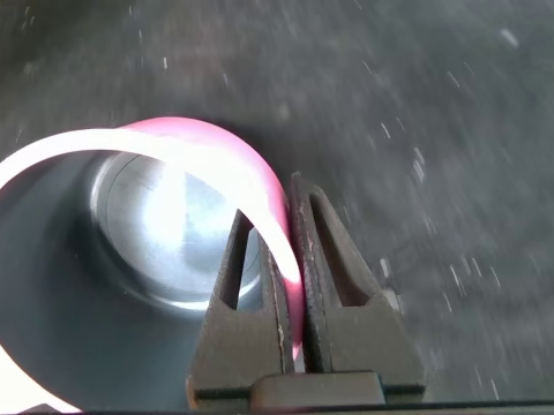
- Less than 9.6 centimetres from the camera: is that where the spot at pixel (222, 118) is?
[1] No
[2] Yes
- [1]
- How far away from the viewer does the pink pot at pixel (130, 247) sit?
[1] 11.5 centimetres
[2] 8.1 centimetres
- [1]
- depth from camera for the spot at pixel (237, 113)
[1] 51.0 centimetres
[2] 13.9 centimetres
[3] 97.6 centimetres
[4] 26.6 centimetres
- [2]
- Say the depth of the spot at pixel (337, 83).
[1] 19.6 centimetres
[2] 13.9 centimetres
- [2]
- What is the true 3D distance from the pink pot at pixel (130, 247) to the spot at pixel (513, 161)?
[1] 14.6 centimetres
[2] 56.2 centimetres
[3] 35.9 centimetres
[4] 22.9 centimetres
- [1]
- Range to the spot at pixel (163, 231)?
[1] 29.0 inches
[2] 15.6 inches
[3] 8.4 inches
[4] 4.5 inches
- [4]
